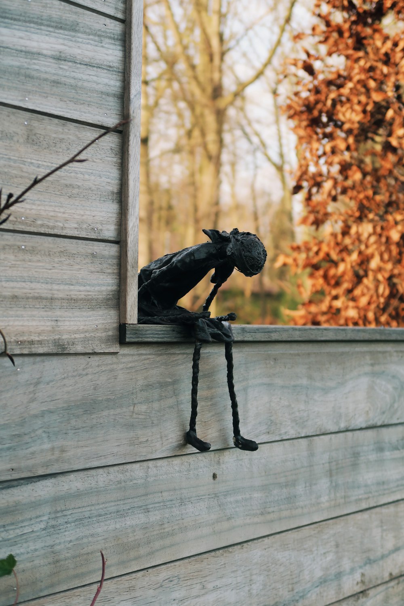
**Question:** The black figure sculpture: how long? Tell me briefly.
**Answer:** Around 0.38 metres long.

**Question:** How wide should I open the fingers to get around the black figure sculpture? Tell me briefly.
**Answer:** Just about 0.22 metres.

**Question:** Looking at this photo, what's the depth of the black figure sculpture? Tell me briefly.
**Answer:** That's 1.50 metres.

